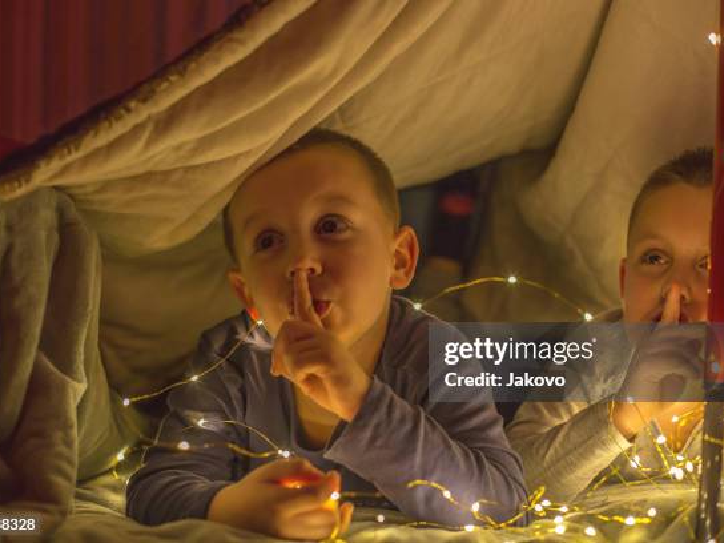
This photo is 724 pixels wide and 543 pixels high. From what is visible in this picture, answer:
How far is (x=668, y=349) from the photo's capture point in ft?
3.17

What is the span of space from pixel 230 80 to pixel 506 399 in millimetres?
517

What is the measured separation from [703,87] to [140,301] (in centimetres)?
71

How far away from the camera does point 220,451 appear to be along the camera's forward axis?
1011mm

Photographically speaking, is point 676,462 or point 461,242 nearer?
point 676,462

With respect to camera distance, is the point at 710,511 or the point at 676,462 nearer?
the point at 710,511

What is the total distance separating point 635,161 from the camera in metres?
1.17

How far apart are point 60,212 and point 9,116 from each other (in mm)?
666

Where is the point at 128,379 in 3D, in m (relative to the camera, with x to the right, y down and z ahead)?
(-0.30, 0.14, 1.21)

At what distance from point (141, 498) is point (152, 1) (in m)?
0.84

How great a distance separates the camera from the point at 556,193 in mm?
1269

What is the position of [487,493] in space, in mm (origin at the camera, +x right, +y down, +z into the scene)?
(120, 212, 915)

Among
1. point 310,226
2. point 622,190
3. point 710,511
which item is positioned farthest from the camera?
point 622,190

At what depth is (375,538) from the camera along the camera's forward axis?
847 mm

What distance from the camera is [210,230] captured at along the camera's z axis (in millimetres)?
1200

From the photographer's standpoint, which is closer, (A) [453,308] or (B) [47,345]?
(B) [47,345]

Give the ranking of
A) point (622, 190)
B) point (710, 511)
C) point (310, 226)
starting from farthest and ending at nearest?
point (622, 190), point (310, 226), point (710, 511)

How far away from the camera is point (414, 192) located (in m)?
1.32

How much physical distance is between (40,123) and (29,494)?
0.85m

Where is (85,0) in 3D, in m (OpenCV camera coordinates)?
(-0.43, -0.42, 1.47)

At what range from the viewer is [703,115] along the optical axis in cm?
110

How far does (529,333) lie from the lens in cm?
124

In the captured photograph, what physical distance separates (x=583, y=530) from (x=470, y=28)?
1.75 feet
